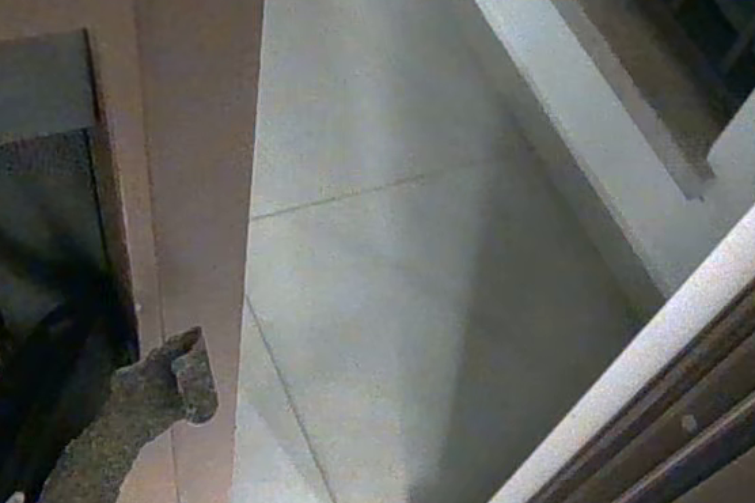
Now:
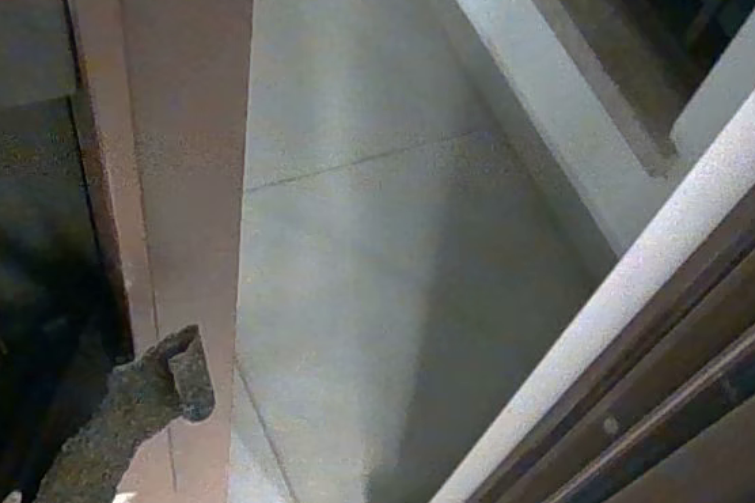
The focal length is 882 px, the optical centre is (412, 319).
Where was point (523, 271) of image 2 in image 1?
[558, 291]
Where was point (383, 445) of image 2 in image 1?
[425, 458]
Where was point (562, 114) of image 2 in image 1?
[597, 139]
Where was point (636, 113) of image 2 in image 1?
[674, 138]
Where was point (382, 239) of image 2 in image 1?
[421, 259]
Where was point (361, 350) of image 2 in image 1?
[402, 366]
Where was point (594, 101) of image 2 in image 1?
[630, 126]
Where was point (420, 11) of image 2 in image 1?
[456, 39]
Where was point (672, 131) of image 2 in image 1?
[709, 155]
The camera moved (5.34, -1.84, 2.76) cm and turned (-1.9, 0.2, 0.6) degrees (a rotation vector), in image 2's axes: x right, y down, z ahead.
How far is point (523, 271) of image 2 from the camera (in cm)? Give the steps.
In image 1: (558, 291)
Lens distortion: small
Without the rotation = (558, 291) rotated by (1.9, -0.2, -0.6) degrees = (555, 260)
Disparity in x = 555 - 523 = 32 px
Pixels from centre = 555 - 412 = 143 px
Depth = (focal length * move right - pixels from centre * move ahead) / disparity = (882 * 5.34 - 143 * 2.76) / 32 = (4709.88 - 394.68) / 32 = 4315.2 / 32 = 134.8 cm
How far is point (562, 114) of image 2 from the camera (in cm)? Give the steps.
In image 1: (597, 139)
Lens distortion: small
Without the rotation = (597, 139) rotated by (1.9, -0.2, -0.6) degrees = (593, 107)
Disparity in x = 593 - 562 = 31 px
Pixels from centre = 593 - 412 = 181 px
Depth = (focal length * move right - pixels from centre * move ahead) / disparity = (882 * 5.34 - 181 * 2.76) / 31 = (4709.88 - 499.56) / 31 = 4210.32 / 31 = 135.8 cm
